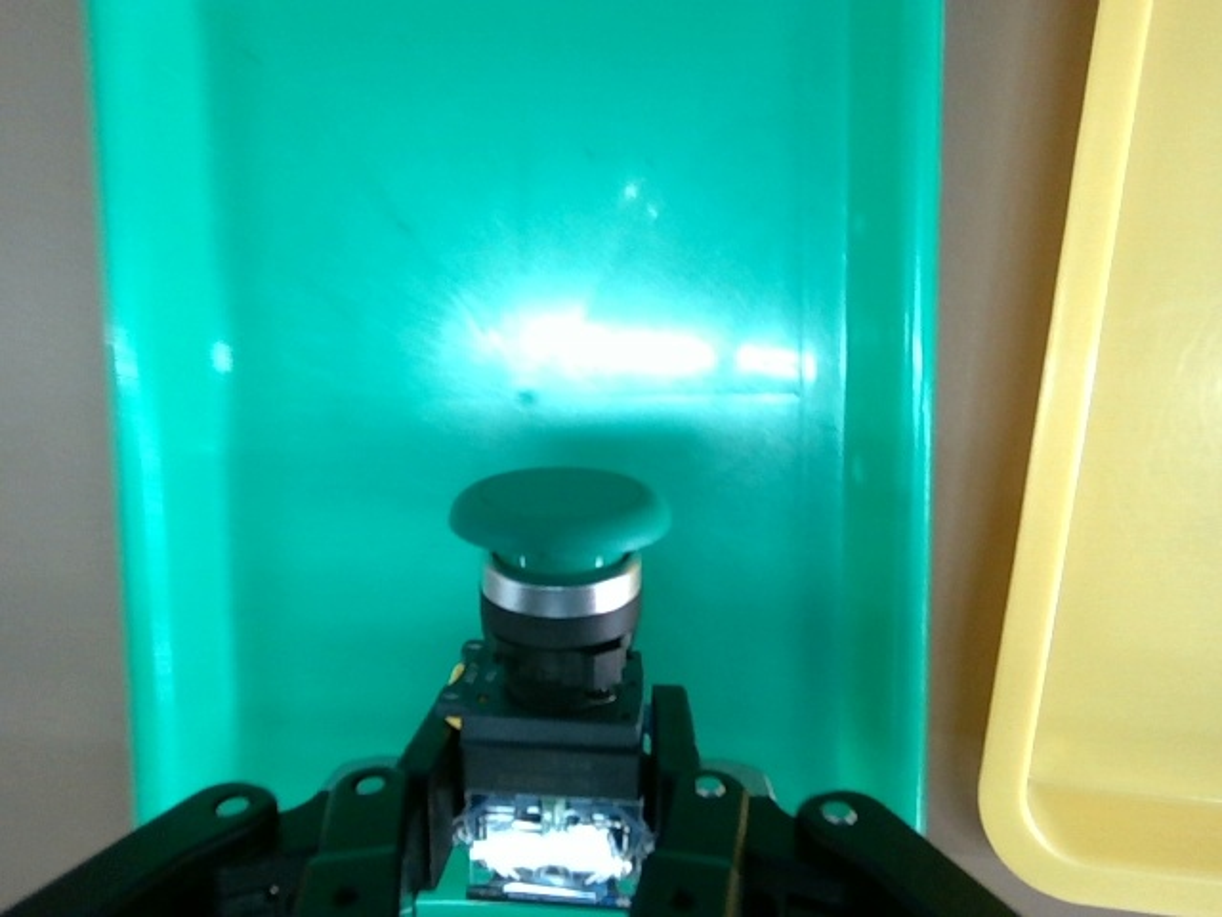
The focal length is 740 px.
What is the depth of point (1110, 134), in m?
0.211
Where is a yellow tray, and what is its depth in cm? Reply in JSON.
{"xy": [1108, 575], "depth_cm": 24.5}
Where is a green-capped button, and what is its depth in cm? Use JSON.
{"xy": [558, 518], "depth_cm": 14.4}
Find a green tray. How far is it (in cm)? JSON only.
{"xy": [289, 383], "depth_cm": 24.7}
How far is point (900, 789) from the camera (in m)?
0.234
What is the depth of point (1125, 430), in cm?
24.1
